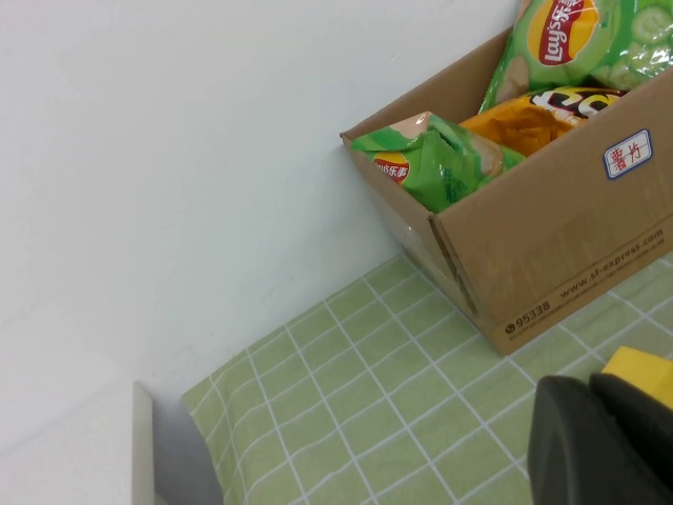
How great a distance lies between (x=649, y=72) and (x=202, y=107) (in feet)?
1.213

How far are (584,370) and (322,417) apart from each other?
223 millimetres

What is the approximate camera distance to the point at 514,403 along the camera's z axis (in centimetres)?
48.3

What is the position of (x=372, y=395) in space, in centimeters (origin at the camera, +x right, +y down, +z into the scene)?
(3.5, 11.8, 55.7)

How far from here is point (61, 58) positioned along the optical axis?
517mm

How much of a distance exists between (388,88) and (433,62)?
0.050 meters

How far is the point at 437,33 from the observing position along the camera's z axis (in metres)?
0.599

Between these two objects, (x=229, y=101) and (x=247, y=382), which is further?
(x=247, y=382)

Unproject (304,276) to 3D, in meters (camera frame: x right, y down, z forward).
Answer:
(-0.030, 0.017, 0.687)

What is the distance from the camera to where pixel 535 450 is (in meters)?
0.112

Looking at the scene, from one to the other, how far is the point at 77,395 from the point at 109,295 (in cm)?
12.6

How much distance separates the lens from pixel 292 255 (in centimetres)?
67.1

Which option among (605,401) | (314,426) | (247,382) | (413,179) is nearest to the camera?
(605,401)

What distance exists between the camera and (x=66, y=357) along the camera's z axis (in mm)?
650

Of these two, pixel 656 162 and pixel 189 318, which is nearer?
pixel 656 162

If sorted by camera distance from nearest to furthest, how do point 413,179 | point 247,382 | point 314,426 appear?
point 413,179 < point 314,426 < point 247,382

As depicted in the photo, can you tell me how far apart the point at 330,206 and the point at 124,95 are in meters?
0.224

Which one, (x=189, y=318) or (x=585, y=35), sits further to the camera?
(x=189, y=318)

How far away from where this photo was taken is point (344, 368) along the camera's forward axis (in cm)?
60.0

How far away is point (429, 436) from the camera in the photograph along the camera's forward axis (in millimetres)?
496

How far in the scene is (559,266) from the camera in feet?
1.591

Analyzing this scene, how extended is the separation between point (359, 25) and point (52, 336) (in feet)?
1.377

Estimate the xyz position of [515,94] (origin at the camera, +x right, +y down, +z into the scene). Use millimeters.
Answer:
(164, -149, 572)
